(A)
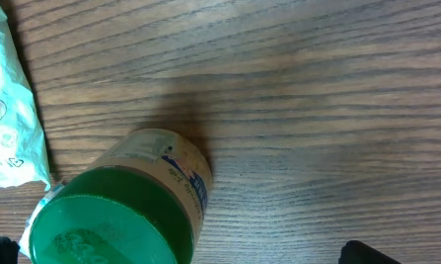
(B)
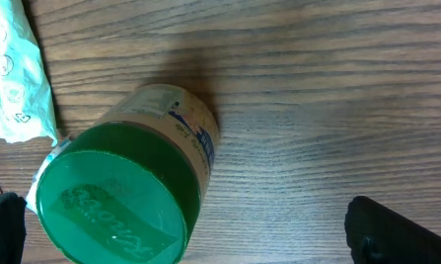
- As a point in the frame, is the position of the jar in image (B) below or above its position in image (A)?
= above
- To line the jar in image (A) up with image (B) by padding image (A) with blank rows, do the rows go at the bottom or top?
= bottom
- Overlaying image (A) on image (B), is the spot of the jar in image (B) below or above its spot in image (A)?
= above
